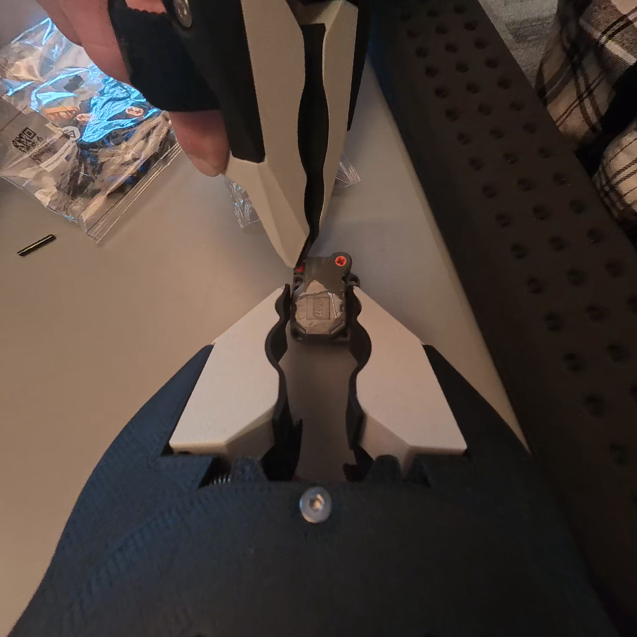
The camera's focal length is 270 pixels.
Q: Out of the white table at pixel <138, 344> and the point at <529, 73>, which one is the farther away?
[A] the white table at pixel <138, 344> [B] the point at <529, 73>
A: B
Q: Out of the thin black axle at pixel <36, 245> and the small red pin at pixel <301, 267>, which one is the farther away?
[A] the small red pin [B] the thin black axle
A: B
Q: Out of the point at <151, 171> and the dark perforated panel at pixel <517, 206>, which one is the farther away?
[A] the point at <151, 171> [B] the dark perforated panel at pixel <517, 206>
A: A
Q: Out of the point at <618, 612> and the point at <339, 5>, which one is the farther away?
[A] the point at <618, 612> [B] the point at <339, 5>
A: A
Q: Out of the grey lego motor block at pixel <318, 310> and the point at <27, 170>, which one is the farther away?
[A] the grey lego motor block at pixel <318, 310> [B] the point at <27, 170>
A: B
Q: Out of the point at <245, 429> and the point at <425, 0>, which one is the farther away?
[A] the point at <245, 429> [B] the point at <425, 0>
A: B
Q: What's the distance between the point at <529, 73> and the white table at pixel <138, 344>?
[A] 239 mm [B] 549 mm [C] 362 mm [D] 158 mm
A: B
